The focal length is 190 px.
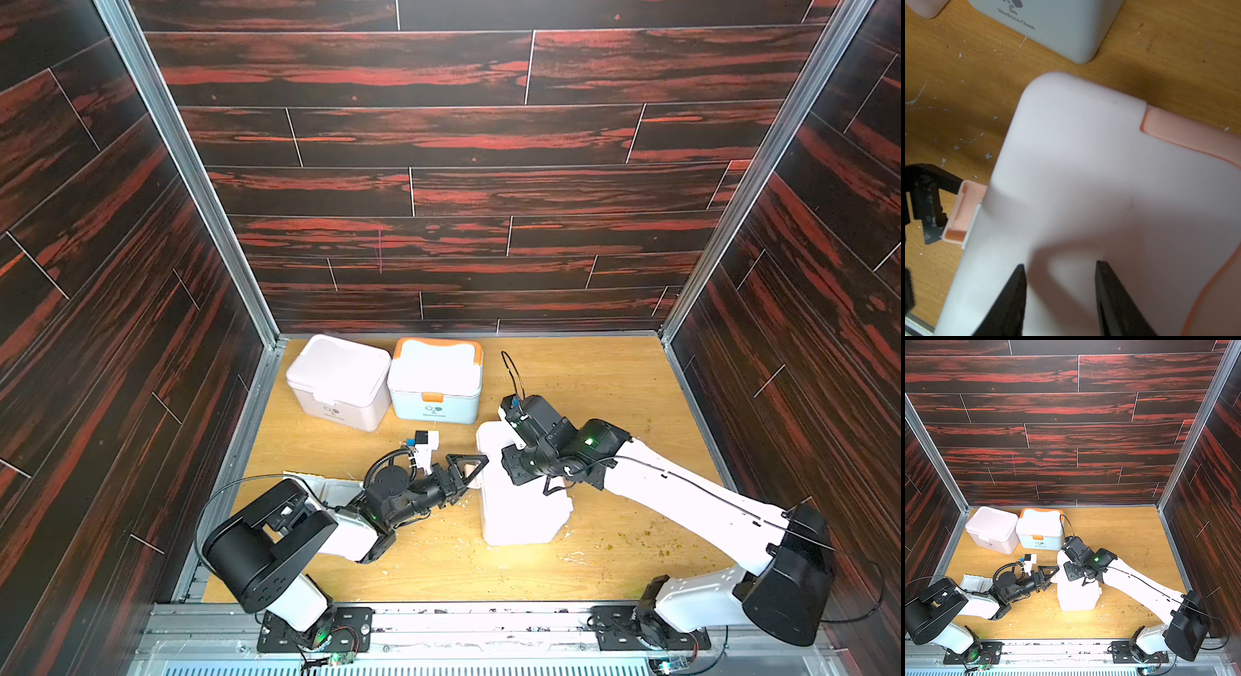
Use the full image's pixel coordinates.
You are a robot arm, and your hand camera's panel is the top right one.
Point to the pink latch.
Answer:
[962,212]

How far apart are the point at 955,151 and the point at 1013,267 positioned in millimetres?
226

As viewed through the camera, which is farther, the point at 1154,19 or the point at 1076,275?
the point at 1154,19

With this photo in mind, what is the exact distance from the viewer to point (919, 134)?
260 mm

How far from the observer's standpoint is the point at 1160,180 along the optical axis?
0.329 feet

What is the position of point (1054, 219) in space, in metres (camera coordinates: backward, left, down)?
(-0.099, 0.010, 0.026)

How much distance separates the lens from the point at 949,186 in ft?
0.470

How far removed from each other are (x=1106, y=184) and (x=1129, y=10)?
0.278 meters

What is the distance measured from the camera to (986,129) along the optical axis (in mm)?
260

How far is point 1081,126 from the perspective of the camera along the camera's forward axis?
10.2 cm

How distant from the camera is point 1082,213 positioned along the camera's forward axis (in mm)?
99

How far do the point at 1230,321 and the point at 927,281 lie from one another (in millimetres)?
329

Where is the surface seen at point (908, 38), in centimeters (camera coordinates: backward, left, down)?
(-26.9, 25.6, -18.8)

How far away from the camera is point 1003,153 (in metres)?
0.103

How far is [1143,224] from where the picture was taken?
0.099 metres

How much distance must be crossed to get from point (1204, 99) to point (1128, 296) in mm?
272

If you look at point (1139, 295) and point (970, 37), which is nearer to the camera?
point (1139, 295)
